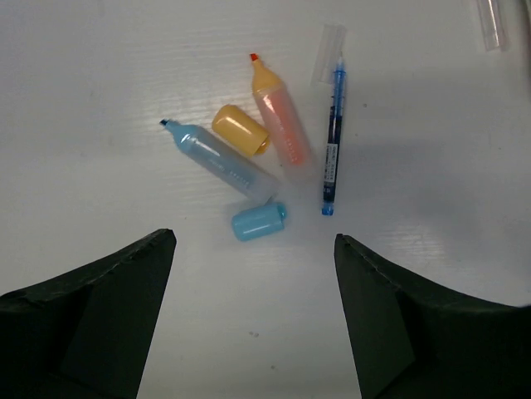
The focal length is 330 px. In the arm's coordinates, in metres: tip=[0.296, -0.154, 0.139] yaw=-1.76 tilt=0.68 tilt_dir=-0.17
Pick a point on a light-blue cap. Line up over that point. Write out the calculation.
Light-blue cap: at (253, 224)
Where the gripper would land: (262, 195)
Offset right in the image ~ -0.007 m
Offset up in the image ~ -0.022 m
Image right, in the arm's axes = (cos(yaw), sin(yaw)) = (cos(-1.76), sin(-1.76)) = (-0.188, -0.982)
Image up, in the arm's axes = (-sin(yaw), cos(yaw)) = (0.982, -0.188)
Move = offset right * image right + offset up * image up = -0.007 * (-0.188, -0.982) + (-0.022) * (0.982, -0.188) = (-0.020, 0.011) m
Goal = tip + move = (0.296, -0.154) + (-0.020, 0.011) = (0.276, -0.143) m
Length of the move = sqrt((-0.020)**2 + 0.011**2) = 0.023 m
Lined up already (within 0.02 m)? 0.023 >= 0.02, so no
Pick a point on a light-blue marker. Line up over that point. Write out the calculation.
Light-blue marker: at (211, 153)
Where the gripper would land: (262, 195)
Offset right in the image ~ -0.039 m
Offset up in the image ~ 0.033 m
Image right, in the arm's axes = (cos(yaw), sin(yaw)) = (cos(-1.76), sin(-1.76)) = (-0.188, -0.982)
Image up, in the arm's axes = (-sin(yaw), cos(yaw)) = (0.982, -0.188)
Move = offset right * image right + offset up * image up = -0.039 * (-0.188, -0.982) + 0.033 * (0.982, -0.188) = (0.040, 0.032) m
Goal = tip + move = (0.296, -0.154) + (0.040, 0.032) = (0.336, -0.122) m
Length of the move = sqrt(0.040**2 + 0.032**2) = 0.051 m
Lined up already (within 0.02 m)? 0.051 >= 0.02, so no
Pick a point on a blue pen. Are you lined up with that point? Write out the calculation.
Blue pen: at (340, 75)
Where the gripper would land: (262, 195)
Offset right in the image ~ 0.058 m
Offset up in the image ~ 0.090 m
Image right, in the arm's axes = (cos(yaw), sin(yaw)) = (cos(-1.76), sin(-1.76)) = (-0.188, -0.982)
Image up, in the arm's axes = (-sin(yaw), cos(yaw)) = (0.982, -0.188)
Move = offset right * image right + offset up * image up = 0.058 * (-0.188, -0.982) + 0.090 * (0.982, -0.188) = (0.077, -0.074) m
Goal = tip + move = (0.296, -0.154) + (0.077, -0.074) = (0.373, -0.228) m
Length of the move = sqrt(0.077**2 + (-0.074)**2) = 0.107 m
Lined up (within 0.02 m)? 0.107 >= 0.02, so no
